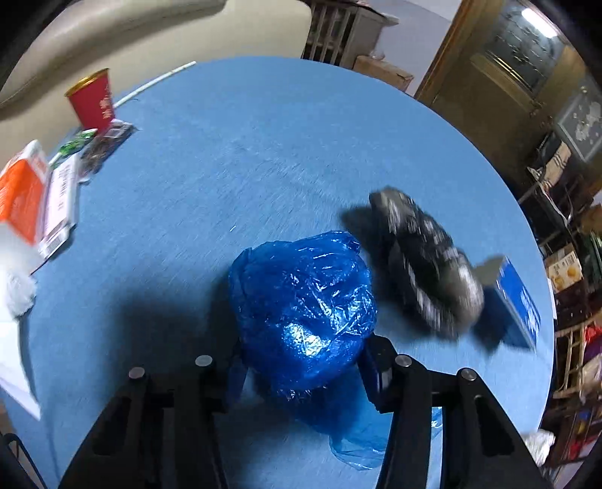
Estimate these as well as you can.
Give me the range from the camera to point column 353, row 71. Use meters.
Around 0.371 m
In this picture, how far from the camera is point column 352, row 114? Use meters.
Around 0.258 m
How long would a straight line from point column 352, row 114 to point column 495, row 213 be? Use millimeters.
Around 249 mm
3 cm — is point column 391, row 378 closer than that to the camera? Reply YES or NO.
NO
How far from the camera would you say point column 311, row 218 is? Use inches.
Around 6.6 in
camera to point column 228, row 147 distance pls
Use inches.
Around 7.4 in
